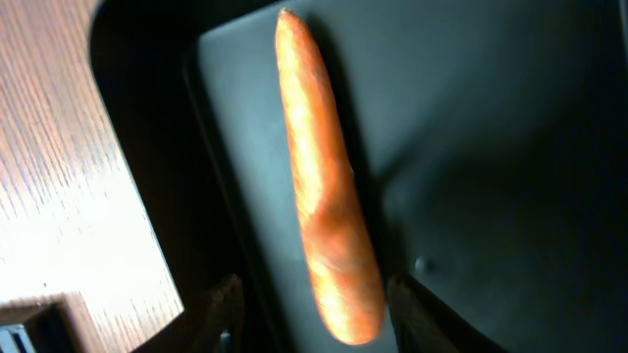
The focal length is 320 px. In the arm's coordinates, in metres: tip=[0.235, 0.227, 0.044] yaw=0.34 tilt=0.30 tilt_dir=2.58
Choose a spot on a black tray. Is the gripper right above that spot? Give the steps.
Black tray: pixel (481, 87)
Going straight down, the gripper lands at: (328, 246)
Gap right in the image ≈ 0.054 m
Gap up in the image ≈ 0.062 m
Image right, in the arm's axes = (cos(yaw), sin(yaw)) = (cos(0.34), sin(0.34)) = (0.943, 0.333)
Image up, in the arm's axes = (-sin(yaw), cos(yaw)) = (-0.333, 0.943)
Move = gap right × image right + gap up × image up = 0.054 × (0.943, 0.333) + 0.062 × (-0.333, 0.943) = (0.030, 0.076) m
Target = tip + move = (0.235, 0.227) + (0.030, 0.076) = (0.265, 0.303) m
Distance to move = √(0.030² + 0.076²) = 0.082 m
Lined up (within 0.02 m)? 0.082 ≥ 0.02, so no
